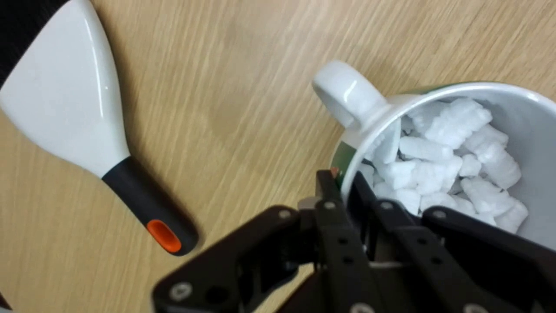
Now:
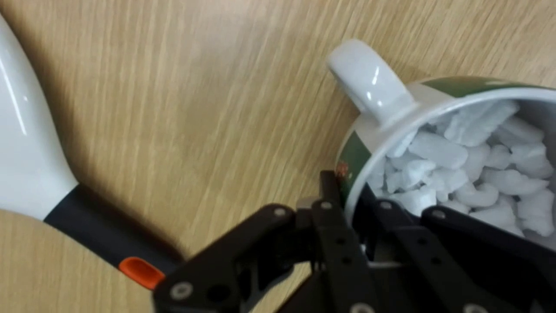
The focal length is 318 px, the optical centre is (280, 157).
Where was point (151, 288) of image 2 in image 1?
[167, 249]
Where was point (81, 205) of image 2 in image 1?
[128, 172]
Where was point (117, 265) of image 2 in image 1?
[145, 224]
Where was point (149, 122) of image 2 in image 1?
[189, 116]
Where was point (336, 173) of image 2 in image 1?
on the gripper
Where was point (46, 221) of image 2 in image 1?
[103, 179]
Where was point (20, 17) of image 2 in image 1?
[114, 27]
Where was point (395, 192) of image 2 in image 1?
hidden
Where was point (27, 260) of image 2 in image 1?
[86, 210]
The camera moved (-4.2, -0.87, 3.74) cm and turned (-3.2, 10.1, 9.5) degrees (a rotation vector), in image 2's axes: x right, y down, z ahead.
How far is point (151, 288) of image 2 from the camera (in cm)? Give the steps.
Match in image 1: (167, 249)
Lens distortion: small
Corrected for the turn = (167, 249) rotated by (3.2, -10.1, -9.5) degrees = (119, 260)
Shift in x = 119 - 151 = -32 px
Pixels from centre = 119 - 280 = -161 px
Depth = (focal length · move right - pixels from centre · move ahead) / shift = (318 · (-4.2) - (-161) · 3.74) / (-32) = (-1335.6 - (-602.14)) / (-32) = -733.46 / (-32) = 22.9 cm
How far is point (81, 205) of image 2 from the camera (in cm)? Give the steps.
Match in image 1: (128, 172)
Lens distortion: small
Corrected for the turn = (128, 172) rotated by (3.2, -10.1, -9.5) degrees = (57, 187)
Shift in x = 57 - 81 = -24 px
Pixels from centre = 57 - 280 = -223 px
Depth = (focal length · move right - pixels from centre · move ahead) / shift = (318 · (-4.2) - (-223) · 3.74) / (-24) = (-1335.6 - (-834.02)) / (-24) = -501.58 / (-24) = 20.9 cm
